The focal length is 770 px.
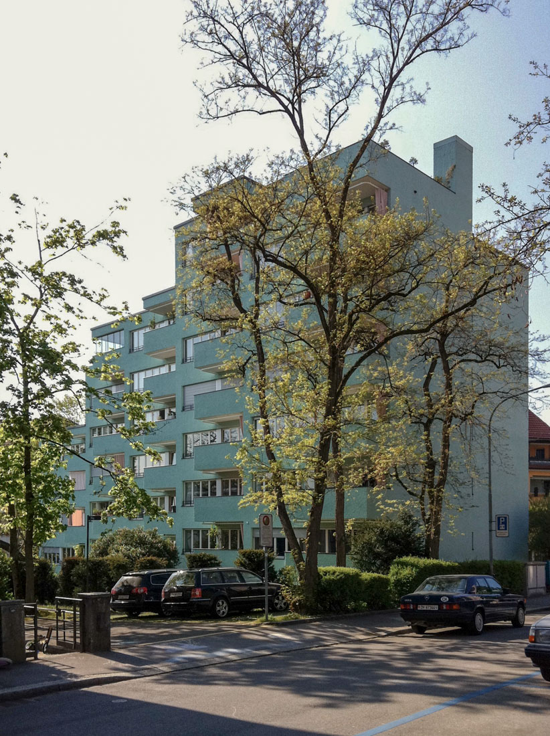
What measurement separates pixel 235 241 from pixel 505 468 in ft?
73.1

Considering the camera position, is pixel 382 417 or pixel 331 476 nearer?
pixel 382 417

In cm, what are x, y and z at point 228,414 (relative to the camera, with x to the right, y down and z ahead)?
(-241, 241, 4006)

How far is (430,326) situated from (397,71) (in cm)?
753

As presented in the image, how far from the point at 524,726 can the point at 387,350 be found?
20913mm

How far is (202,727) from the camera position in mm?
8547

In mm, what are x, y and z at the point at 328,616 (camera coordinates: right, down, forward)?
(1437, 6632, 20609)

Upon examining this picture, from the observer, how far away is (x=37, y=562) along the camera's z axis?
32156 mm

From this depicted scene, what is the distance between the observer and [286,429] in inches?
877

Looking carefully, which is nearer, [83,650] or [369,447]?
[83,650]

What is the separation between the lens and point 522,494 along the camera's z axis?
41.6 meters

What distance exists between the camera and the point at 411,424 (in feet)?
99.6

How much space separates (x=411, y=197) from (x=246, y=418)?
13601 mm

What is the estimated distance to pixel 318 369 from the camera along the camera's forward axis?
926 inches

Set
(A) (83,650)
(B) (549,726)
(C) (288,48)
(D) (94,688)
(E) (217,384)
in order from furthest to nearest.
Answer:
(E) (217,384) > (C) (288,48) > (A) (83,650) > (D) (94,688) > (B) (549,726)

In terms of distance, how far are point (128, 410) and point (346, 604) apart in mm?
8216

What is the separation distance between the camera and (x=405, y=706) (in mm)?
9305

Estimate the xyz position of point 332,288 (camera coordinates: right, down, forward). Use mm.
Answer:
(1634, -2284, 22062)

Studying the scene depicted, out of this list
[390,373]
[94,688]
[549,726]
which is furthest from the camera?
[390,373]

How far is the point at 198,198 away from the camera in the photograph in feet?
75.7

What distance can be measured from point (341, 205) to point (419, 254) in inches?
118

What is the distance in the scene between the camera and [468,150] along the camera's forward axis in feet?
130

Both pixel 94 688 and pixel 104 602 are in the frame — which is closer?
pixel 94 688
